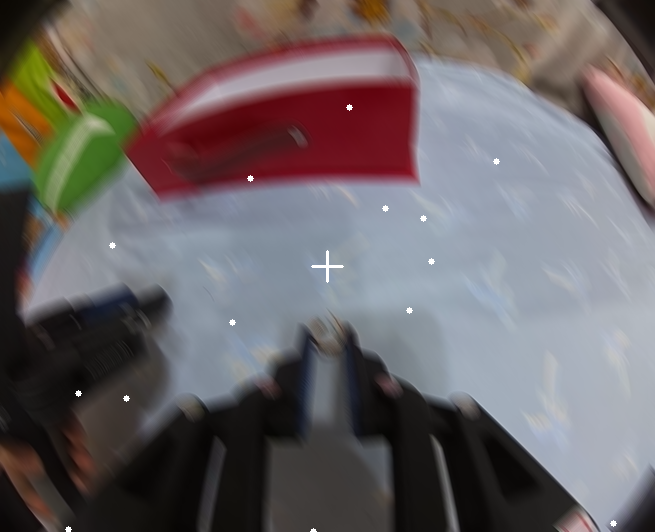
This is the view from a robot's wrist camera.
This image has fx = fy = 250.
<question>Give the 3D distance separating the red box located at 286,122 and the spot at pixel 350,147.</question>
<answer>Close to 0.058 metres.</answer>
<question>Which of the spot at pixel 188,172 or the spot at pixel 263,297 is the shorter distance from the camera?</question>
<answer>Pretty sure it's the spot at pixel 263,297.</answer>
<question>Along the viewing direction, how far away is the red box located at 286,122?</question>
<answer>0.179 metres or so.</answer>
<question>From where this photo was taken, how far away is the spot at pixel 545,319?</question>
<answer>I'd estimate 0.119 metres.</answer>
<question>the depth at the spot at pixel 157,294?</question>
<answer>Roughly 0.158 metres.</answer>
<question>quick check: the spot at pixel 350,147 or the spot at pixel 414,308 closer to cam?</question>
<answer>The spot at pixel 414,308, it seems.</answer>
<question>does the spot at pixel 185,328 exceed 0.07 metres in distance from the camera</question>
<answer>Yep</answer>
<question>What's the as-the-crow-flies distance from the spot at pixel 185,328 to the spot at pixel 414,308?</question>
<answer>Estimated: 0.153 metres.</answer>
